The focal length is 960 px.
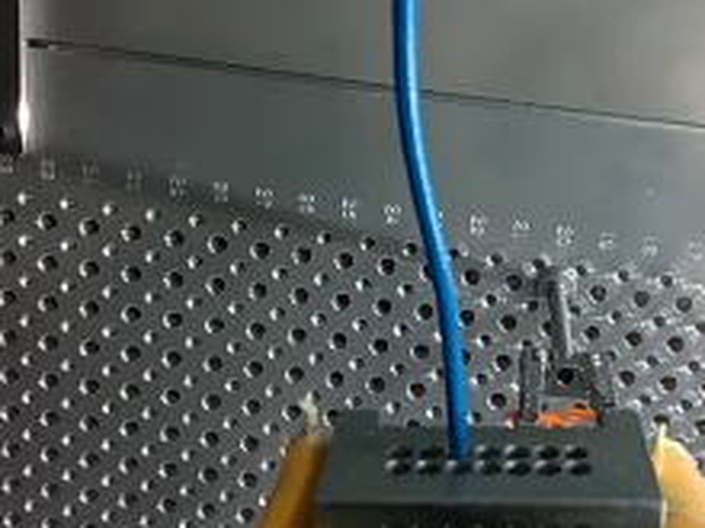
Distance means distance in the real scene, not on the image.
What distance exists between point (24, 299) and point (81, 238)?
0.04 m

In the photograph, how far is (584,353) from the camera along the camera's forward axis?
17.69 inches

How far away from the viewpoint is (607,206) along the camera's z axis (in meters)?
0.43

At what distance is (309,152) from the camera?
44.7 cm

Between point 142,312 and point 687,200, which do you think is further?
point 142,312

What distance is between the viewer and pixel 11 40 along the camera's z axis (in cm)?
45.4

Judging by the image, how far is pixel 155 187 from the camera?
1.521ft

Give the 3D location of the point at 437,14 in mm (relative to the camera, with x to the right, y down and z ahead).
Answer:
(37, -107, 423)

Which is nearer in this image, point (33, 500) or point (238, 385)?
point (238, 385)

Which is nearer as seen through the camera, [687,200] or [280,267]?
[687,200]

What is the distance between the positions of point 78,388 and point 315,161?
167 millimetres

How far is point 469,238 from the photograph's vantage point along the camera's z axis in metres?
0.44

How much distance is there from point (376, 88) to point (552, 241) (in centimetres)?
10.5

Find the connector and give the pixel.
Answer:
(491, 481)

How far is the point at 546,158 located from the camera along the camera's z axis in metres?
0.43

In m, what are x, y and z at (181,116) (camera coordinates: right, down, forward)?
(-0.076, -0.066, 0.453)

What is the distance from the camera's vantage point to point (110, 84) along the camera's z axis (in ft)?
1.50

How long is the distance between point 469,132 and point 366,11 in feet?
0.22
